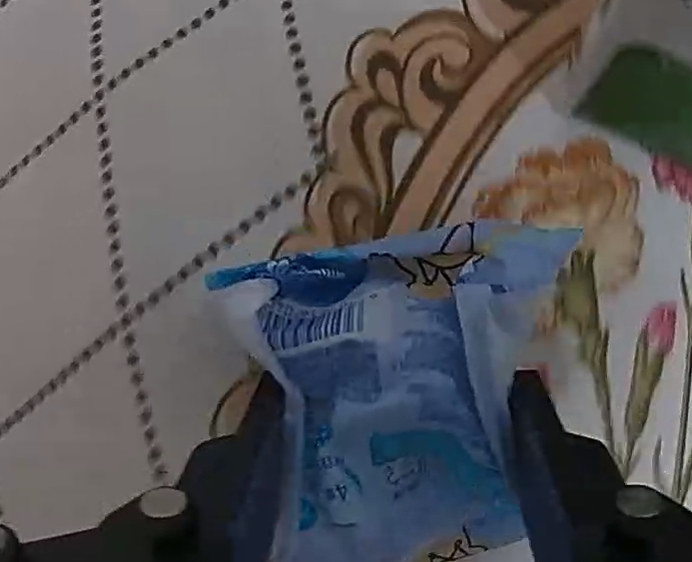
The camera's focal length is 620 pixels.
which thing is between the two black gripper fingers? a blue plastic packet
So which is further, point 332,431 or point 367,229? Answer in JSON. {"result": "point 367,229"}
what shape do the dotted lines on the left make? They cross to form a diamond-like grid.
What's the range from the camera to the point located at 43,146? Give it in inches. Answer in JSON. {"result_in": 6.4}
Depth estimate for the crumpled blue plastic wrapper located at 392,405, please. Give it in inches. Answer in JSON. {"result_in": 4.4}
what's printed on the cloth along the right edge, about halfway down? flowers
